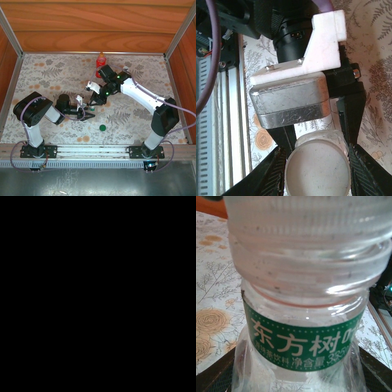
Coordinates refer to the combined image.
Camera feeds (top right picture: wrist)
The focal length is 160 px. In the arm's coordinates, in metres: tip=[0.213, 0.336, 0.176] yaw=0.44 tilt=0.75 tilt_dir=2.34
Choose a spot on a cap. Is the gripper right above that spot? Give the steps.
Cap: at (316, 173)
Going straight down, the gripper lands at: (316, 152)
Error right in the image ≈ 0.002 m
Error up in the image ≈ -0.011 m
Image right, in the arm's axes = (cos(yaw), sin(yaw)) = (cos(0.44), sin(0.44)) = (0.905, 0.426)
Image up, in the arm's axes = (-sin(yaw), cos(yaw)) = (-0.426, 0.905)
Move = error right × image right + error up × image up = 0.002 × (0.905, 0.426) + (-0.011) × (-0.426, 0.905) = (0.006, -0.009) m
Goal = tip + move = (0.213, 0.336) + (0.006, -0.009) = (0.219, 0.327) m
Distance to move = √(0.006² + (-0.009)²) = 0.011 m
Lined up (within 0.02 m)? 0.011 < 0.02, so yes
